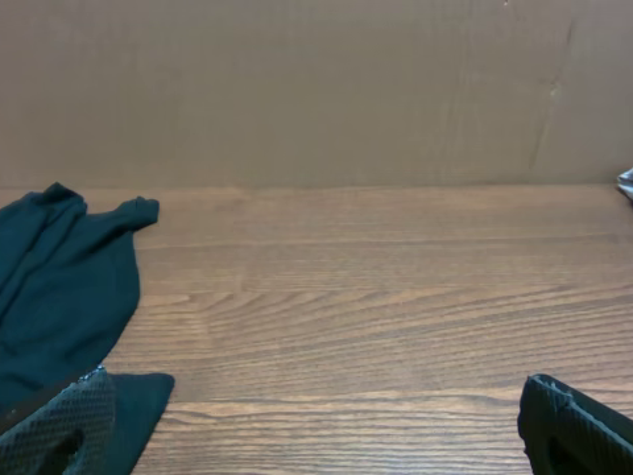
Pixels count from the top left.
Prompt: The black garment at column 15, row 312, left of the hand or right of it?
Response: left

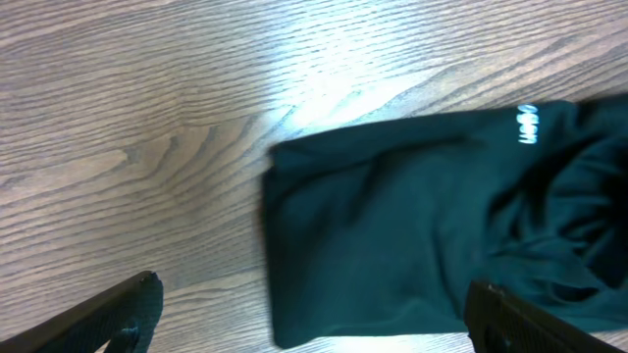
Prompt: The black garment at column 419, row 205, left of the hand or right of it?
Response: right

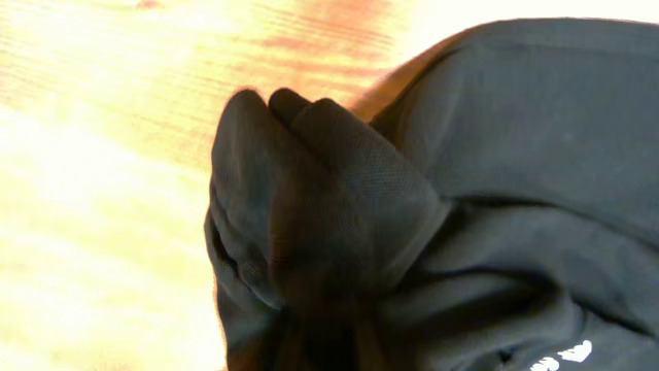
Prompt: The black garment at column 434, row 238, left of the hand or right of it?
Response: right

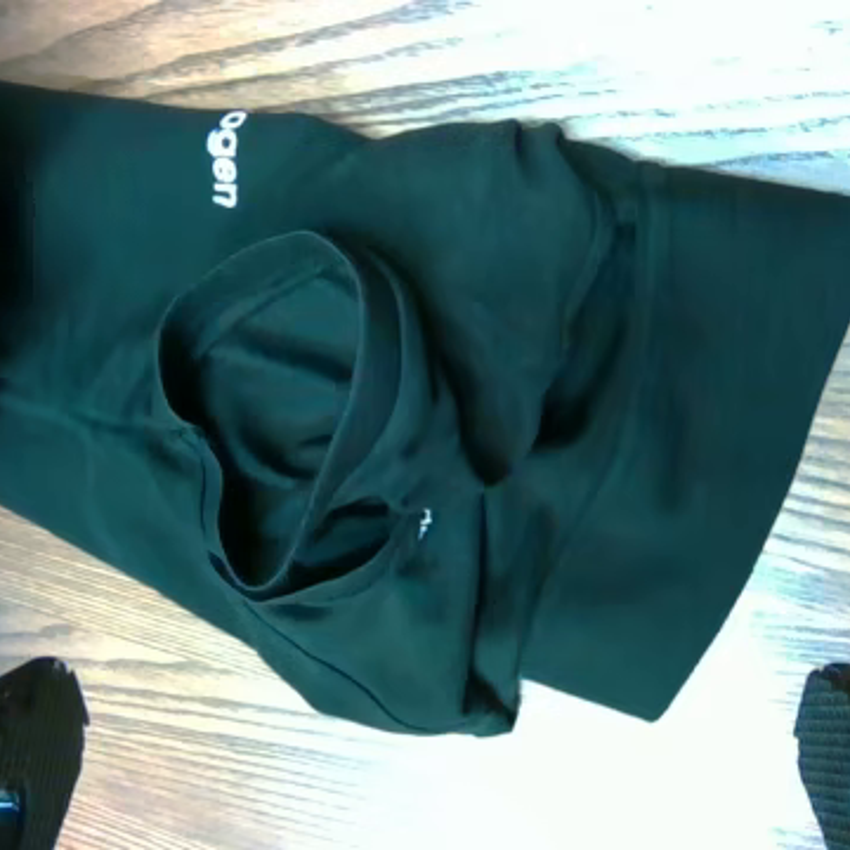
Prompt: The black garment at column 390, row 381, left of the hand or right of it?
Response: left

